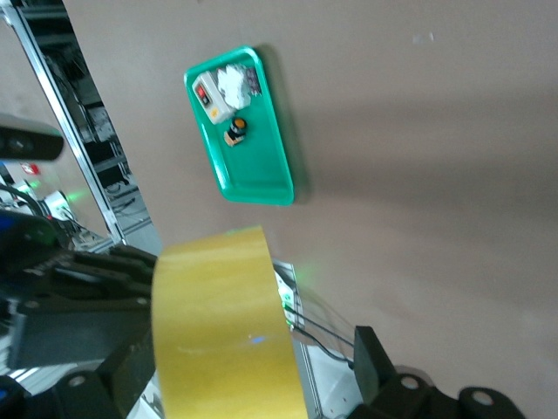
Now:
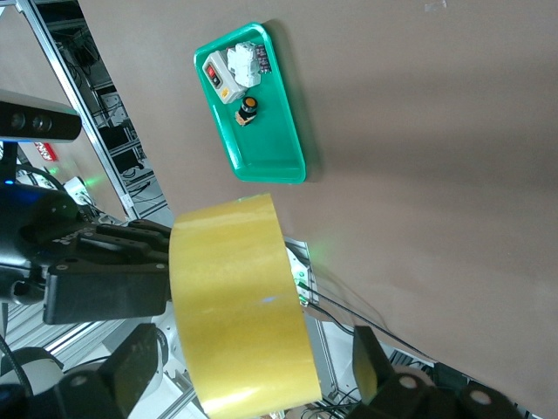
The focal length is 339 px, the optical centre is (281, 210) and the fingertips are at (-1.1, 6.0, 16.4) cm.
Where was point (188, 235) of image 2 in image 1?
[174, 271]
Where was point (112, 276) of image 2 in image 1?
[88, 314]
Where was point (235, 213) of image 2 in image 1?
[225, 248]
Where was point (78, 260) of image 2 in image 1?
[51, 295]
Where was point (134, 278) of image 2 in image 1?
[112, 315]
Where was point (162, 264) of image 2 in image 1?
[144, 298]
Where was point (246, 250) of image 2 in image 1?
[235, 289]
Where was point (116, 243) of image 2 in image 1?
[94, 274]
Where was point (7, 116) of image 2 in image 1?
out of view
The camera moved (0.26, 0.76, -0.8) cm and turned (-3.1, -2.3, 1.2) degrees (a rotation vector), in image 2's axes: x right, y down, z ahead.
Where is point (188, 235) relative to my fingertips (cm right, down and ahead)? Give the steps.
Same point in image 1: (174, 271)
Lens distortion: small
Corrected for the turn = (174, 271) rotated by (3.1, 2.3, -1.2) degrees = (191, 254)
Shift in y = 254 - 235 = 19 px
Pixels from centre = 254 - 210 = 44 px
Depth = (focal length × move down - pixels from centre × move ahead) / shift = (339 × 0.76 - 44 × (-0.8)) / 19 = (257.64 - (-35.2)) / 19 = 292.84 / 19 = 15.4 cm
Right of the camera = (x - centre x) × depth / focal length = (188 - 281) × 15.4 / 339 = -4.2 cm
Down from the camera = (y - centre y) × depth / focal length = (235 - 210) × 15.4 / 339 = 1.1 cm
Offset = (right, down, depth) - fingertips = (-4.2, 1.1, 15.4) - (-1.1, 6.0, 16.4) = (-3.1, -4.9, -1.0) cm
Between the fingers? no
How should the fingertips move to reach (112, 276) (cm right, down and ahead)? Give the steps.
Same point in image 1: (88, 314)
Lens distortion: small
Corrected for the turn = (88, 314) rotated by (3.1, 2.3, -1.2) degrees = (110, 296)
Shift in y = 296 - 276 = 20 px
Pixels from centre = 296 - 210 = 86 px
Depth = (focal length × move down - pixels from centre × move ahead) / shift = (339 × 0.76 - 86 × (-0.8)) / 20 = (257.64 - (-68.8)) / 20 = 326.44 / 20 = 16.3 cm
Right of the camera = (x - centre x) × depth / focal length = (112 - 281) × 16.3 / 339 = -8.1 cm
Down from the camera = (y - centre y) × depth / focal length = (276 - 210) × 16.3 / 339 = 3.2 cm
Offset = (right, down, depth) - fingertips = (-8.1, 3.2, 16.3) - (-1.1, 6.0, 16.4) = (-7.0, -2.8, -0.1) cm
Between the fingers? no
